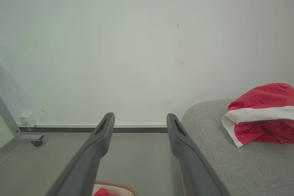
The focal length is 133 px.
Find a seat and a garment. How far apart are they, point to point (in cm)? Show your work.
Seat: at (240, 168), depth: about 23.9 cm
Garment: at (268, 116), depth: about 22.4 cm
Gap in the image plane: about 10.4 cm
Depth gap = 23.9 - 22.4 = 1.5 cm
Straight-line distance = sqrt(gap in the image plane^2 + depth gap^2) = sqrt(10.4^2 + 1.5^2) = 10.5 cm
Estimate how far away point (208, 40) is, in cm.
58.3
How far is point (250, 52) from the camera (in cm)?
58.3
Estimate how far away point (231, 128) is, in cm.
30.4
